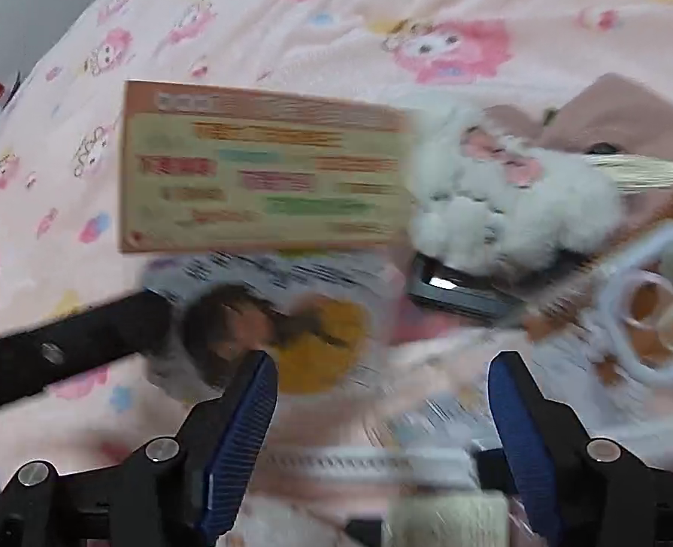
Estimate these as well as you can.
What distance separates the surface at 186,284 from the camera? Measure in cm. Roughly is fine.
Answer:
I'd say 14 cm.
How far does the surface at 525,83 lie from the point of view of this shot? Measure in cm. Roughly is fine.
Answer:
23 cm from the camera.
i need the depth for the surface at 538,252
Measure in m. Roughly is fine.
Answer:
About 0.16 m.
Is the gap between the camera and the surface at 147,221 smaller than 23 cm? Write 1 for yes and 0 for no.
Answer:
1
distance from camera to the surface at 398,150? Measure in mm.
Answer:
Estimated at 169 mm.
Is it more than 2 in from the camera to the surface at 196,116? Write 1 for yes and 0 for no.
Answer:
1
